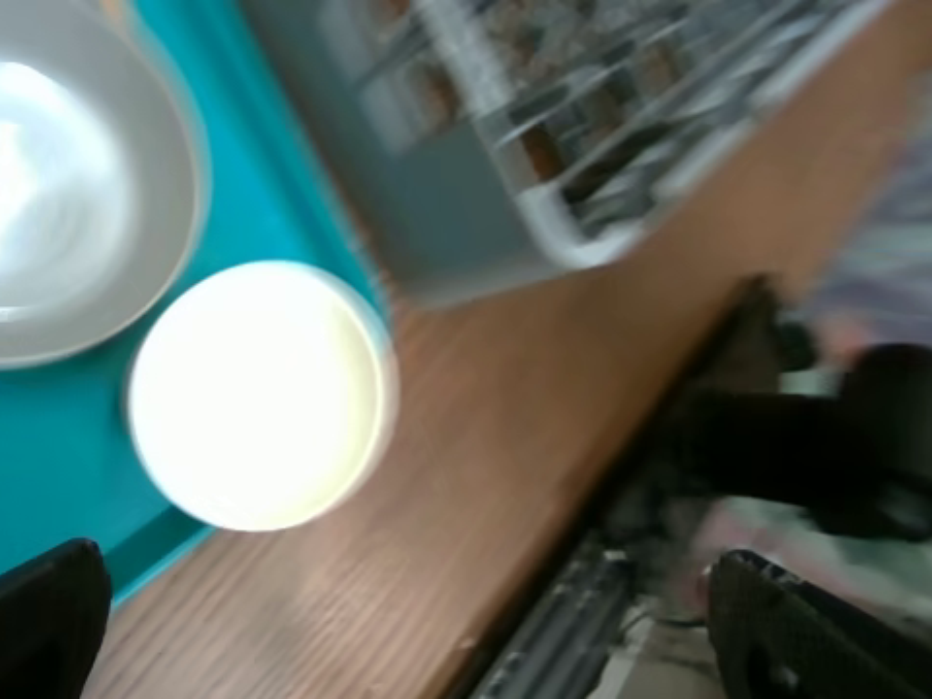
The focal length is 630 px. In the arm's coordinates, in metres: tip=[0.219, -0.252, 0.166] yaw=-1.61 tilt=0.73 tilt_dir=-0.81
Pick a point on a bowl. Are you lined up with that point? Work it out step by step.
Bowl: at (261, 397)
Where the gripper would land if lowered vertically: (227, 484)
Error right in the picture ≈ 0.009 m
Error up in the picture ≈ 0.024 m
Picture right, in the arm's axes = (cos(yaw), sin(yaw)) = (cos(-1.61), sin(-1.61)) = (-0.039, -0.999)
Picture up, in the arm's axes = (-sin(yaw), cos(yaw)) = (0.999, -0.039)
Move = error right · picture right + error up · picture up = 0.009 · (-0.039, -0.999) + 0.024 · (0.999, -0.039) = (0.024, -0.010) m
Goal = tip + move = (0.219, -0.252) + (0.024, -0.010) = (0.243, -0.262) m
Length of the move = √(0.024² + (-0.010)²) = 0.026 m
Lined up (within 0.02 m)? 0.026 ≥ 0.02, so no
